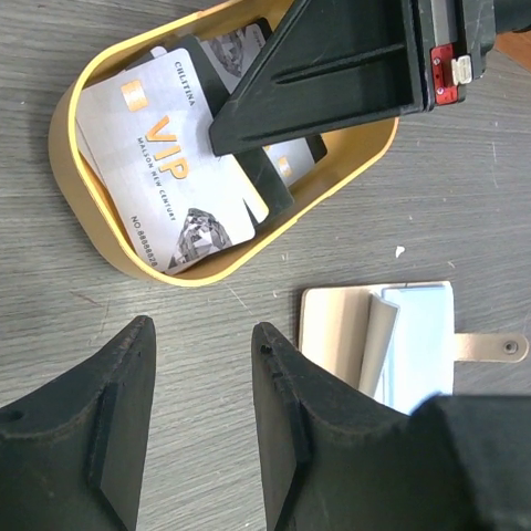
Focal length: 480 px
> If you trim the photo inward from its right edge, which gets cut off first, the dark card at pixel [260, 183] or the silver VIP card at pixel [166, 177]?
the dark card
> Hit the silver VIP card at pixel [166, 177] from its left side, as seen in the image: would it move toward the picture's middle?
yes
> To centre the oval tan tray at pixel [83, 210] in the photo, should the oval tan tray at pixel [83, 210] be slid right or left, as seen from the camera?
right
